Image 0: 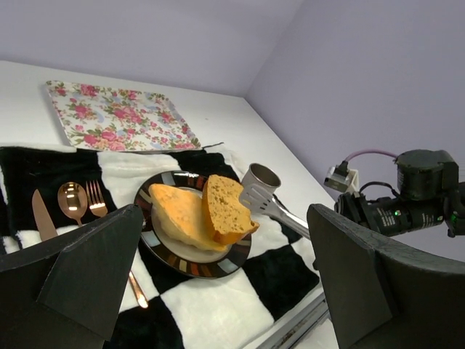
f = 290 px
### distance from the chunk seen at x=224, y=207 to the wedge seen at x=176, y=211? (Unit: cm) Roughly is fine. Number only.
8

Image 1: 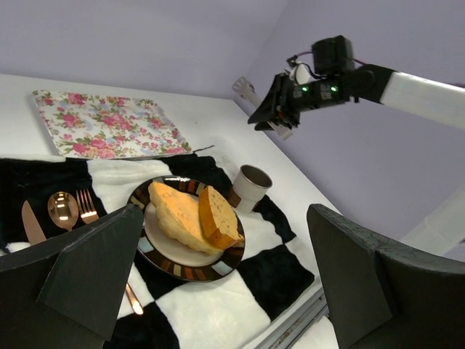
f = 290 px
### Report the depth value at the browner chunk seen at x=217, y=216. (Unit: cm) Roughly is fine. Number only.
48

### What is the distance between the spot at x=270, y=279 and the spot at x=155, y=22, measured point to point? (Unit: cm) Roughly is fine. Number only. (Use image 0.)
65

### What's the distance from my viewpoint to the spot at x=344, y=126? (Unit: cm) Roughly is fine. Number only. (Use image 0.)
86

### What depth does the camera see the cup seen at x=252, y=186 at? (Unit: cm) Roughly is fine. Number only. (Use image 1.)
58

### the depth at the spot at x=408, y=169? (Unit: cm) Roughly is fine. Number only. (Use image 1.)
75

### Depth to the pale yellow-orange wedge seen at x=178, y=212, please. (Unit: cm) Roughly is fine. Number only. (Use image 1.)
45

